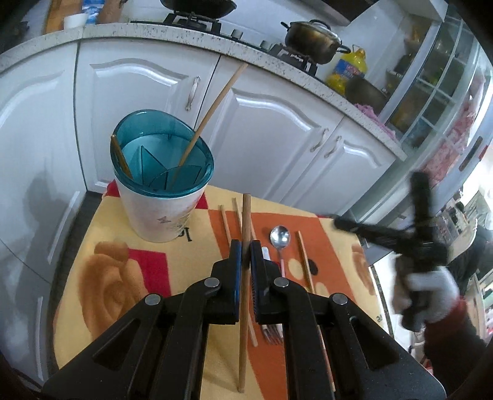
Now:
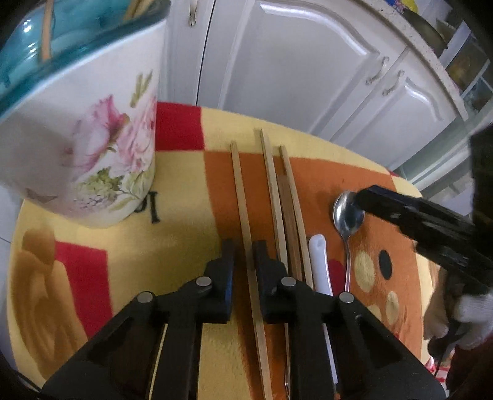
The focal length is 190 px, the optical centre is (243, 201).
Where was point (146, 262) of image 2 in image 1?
[187, 258]
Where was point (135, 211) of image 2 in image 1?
[178, 236]
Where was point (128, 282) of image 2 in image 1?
[178, 267]
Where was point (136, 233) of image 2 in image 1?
[181, 245]
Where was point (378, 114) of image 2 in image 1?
[323, 172]
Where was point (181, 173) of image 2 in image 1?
[198, 219]
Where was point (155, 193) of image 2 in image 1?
[187, 228]
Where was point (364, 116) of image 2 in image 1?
[311, 175]
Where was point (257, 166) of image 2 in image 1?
[233, 218]
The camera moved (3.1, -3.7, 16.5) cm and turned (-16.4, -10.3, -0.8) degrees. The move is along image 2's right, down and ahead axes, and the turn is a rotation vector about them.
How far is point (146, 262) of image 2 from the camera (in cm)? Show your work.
Same point in image 1: (187, 258)
Lens distortion: too large to triangulate
Estimated depth ≈ 10.9 cm
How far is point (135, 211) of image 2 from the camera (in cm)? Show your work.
Same point in image 1: (178, 236)
Lens distortion: too large to triangulate
Estimated depth ≈ 12.0 cm
